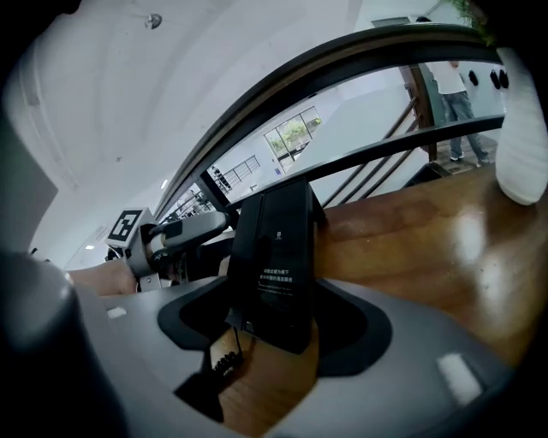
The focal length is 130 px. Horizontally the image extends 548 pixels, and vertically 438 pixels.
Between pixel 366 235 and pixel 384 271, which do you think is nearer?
pixel 384 271

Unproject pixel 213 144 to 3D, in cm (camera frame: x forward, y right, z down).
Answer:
(36.9, -19.2, -23.9)

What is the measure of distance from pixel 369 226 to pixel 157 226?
0.354 metres

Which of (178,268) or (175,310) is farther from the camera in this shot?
(178,268)

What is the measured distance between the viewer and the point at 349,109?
125.2cm

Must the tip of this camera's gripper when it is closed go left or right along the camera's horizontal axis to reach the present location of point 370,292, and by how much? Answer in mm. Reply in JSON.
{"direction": "right", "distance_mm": 69}

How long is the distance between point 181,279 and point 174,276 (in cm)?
1.4

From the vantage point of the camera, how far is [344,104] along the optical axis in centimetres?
125.8

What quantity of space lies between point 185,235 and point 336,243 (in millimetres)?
252

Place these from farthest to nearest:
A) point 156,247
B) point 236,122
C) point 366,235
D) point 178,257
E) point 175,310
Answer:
point 236,122
point 366,235
point 178,257
point 156,247
point 175,310

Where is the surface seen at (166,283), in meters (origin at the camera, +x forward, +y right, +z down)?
(0.126, -0.134, 0.084)

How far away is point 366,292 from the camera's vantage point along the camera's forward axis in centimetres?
6.4

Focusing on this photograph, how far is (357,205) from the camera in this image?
278 mm

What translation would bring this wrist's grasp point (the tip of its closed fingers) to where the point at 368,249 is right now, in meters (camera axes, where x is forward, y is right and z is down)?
(0.080, 0.170, 0.002)

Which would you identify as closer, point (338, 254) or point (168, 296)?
point (168, 296)

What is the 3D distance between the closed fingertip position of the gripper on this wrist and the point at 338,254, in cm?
16.8

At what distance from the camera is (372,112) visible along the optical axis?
1.168 metres

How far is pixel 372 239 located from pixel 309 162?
1.836 metres

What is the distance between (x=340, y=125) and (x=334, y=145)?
0.960 feet

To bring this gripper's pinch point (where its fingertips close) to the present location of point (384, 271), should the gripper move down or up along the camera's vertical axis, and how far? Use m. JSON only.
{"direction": "down", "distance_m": 0.027}

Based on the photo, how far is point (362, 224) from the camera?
0.232 metres

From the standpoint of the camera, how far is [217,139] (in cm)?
35.5

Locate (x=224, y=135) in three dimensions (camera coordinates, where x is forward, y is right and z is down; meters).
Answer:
(0.342, -0.144, -0.248)

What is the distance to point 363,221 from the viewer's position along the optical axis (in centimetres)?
23.5

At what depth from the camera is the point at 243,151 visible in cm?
559.3

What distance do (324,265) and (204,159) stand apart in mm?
507

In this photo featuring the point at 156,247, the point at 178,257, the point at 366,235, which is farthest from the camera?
the point at 366,235
